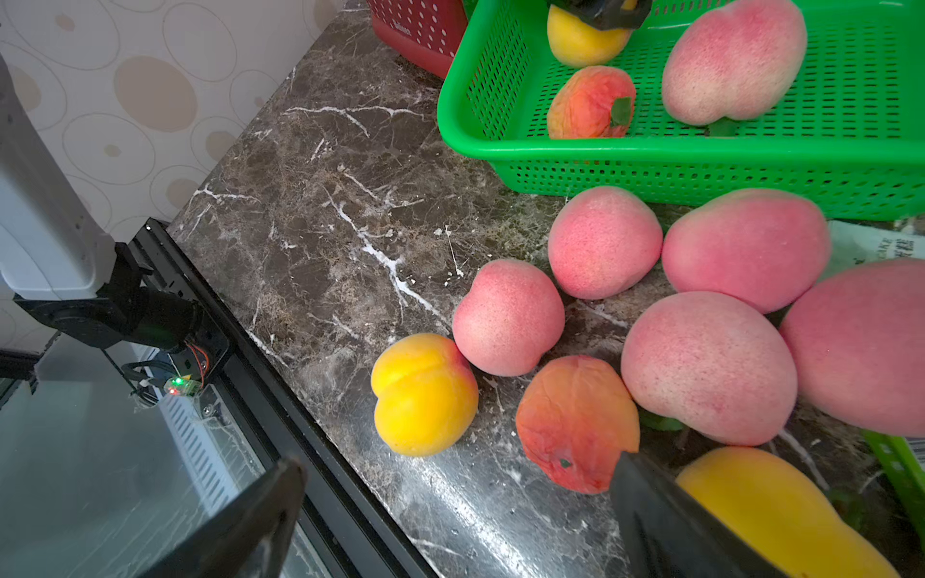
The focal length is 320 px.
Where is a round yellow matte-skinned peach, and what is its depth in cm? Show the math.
Location: (425, 388)
Endpoints: (379, 399), (477, 389)
Span in the image = √((477 - 379)² + (399 - 389)²) = 99 px
Real span ≈ 7.0 cm
Depth = focal length × real span / span in the image = 320 × 7.0 / 99 = 22.6 cm
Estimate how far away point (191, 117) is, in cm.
58.9
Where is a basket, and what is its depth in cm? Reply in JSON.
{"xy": [836, 145], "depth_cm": 15.7}
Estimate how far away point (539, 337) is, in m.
0.22
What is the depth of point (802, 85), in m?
0.27
